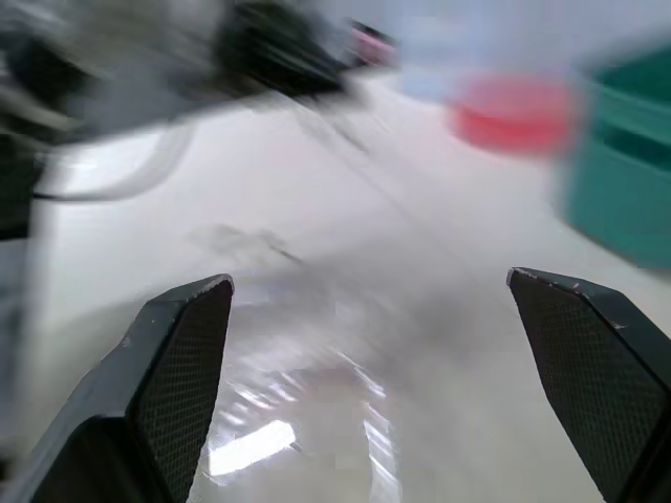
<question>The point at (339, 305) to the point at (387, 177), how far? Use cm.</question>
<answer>24.0</answer>
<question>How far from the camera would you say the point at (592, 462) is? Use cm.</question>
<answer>7.1</answer>
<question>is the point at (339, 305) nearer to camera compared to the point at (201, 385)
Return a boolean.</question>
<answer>false</answer>
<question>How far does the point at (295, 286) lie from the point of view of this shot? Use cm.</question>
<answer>41.2</answer>
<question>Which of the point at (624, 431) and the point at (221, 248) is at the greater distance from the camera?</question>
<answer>point at (221, 248)</answer>
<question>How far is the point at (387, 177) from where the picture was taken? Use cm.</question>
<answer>55.9</answer>
